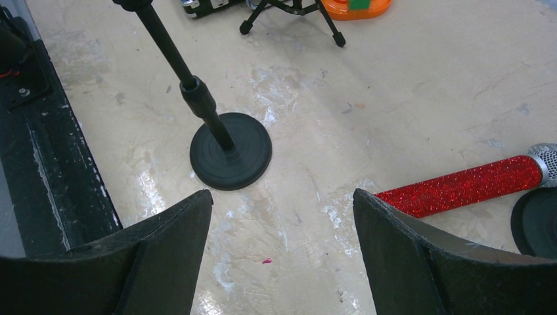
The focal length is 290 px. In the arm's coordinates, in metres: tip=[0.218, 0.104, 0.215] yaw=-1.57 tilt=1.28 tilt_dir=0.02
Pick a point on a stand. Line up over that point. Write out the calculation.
Stand: pixel (230, 149)
Going straight down, the gripper lands at: (295, 262)
Gap right in the image ≈ -0.080 m
Gap up in the image ≈ 0.139 m
Image right, in the arm's axes = (cos(yaw), sin(yaw)) = (cos(-1.57), sin(-1.57)) = (0.001, -1.000)
Image up, in the arm's axes = (-sin(yaw), cos(yaw)) = (1.000, 0.001)
Move = gap right × image right + gap up × image up = -0.080 × (0.001, -1.000) + 0.139 × (1.000, 0.001) = (0.139, 0.080) m
Target = tip + move = (0.218, 0.104) + (0.139, 0.080) = (0.357, 0.184) m
Distance to move = √(0.139² + 0.080²) = 0.160 m
Lined up before moving (within 0.02 m)? 0.160 ≥ 0.02, so no
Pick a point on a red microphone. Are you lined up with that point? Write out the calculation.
Red microphone: pixel (523, 172)
Going straight down, the gripper lands at: (295, 262)
Gap right in the image ≈ 0.253 m
Gap up in the image ≈ 0.083 m
Image right, in the arm's axes = (cos(yaw), sin(yaw)) = (cos(-1.57), sin(-1.57)) = (0.001, -1.000)
Image up, in the arm's axes = (-sin(yaw), cos(yaw)) = (1.000, 0.001)
Move = gap right × image right + gap up × image up = 0.253 × (0.001, -1.000) + 0.083 × (1.000, 0.001) = (0.083, -0.253) m
Target = tip + move = (0.218, 0.104) + (0.083, -0.253) = (0.301, -0.149) m
Distance to move = √(0.083² + (-0.253)²) = 0.266 m
Lined up (within 0.02 m)? 0.266 ≥ 0.02, so no
